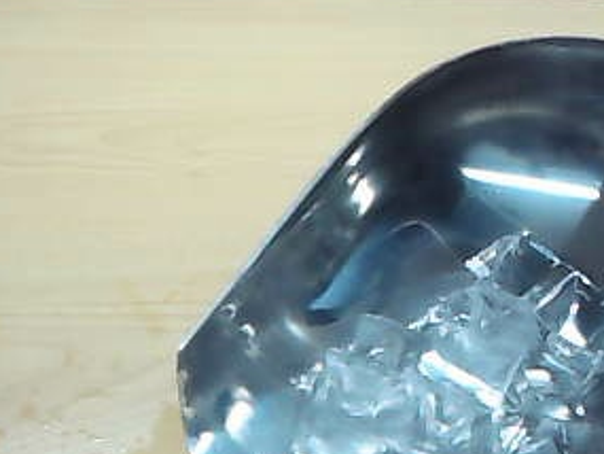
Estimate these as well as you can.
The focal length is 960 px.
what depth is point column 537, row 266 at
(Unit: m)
Approximately 0.259 metres
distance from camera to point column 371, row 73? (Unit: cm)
Approximately 75.2 centimetres
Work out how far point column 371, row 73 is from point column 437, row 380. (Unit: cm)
Approximately 54.2 centimetres
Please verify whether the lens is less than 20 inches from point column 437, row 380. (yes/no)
Yes
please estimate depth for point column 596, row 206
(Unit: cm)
Approximately 26.7 centimetres
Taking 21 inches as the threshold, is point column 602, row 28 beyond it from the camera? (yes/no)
Yes
